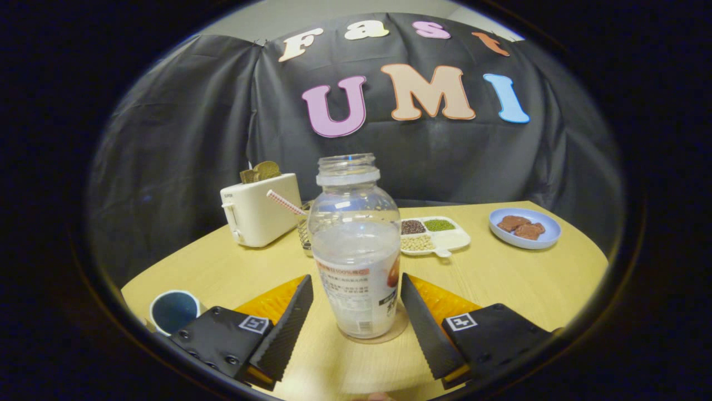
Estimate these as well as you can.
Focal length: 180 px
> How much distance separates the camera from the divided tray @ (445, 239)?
Measured from the camera, the divided tray @ (445, 239) is 11.4 inches away.
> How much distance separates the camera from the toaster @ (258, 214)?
Measured from the camera, the toaster @ (258, 214) is 14.0 inches away.
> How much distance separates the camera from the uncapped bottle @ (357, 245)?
Measured from the camera, the uncapped bottle @ (357, 245) is 3.8 inches away.
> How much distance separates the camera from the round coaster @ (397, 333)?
Measured from the camera, the round coaster @ (397, 333) is 5.6 inches away.
